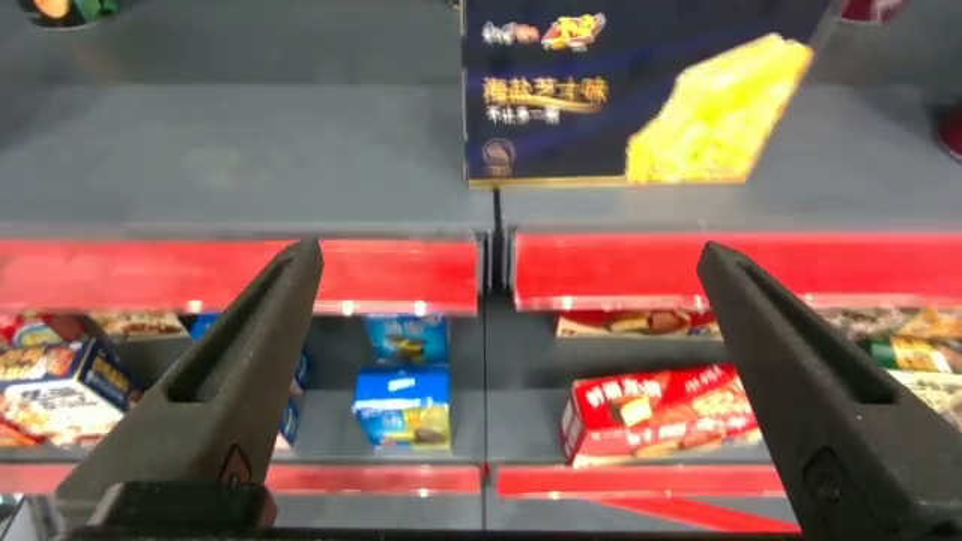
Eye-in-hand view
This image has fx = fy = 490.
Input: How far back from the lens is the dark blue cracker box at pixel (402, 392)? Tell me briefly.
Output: Depth: 19.6 in.
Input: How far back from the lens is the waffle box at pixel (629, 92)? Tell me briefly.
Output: Depth: 9.2 in.
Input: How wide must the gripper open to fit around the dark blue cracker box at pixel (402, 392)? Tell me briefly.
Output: Best guess: 3.8 in.
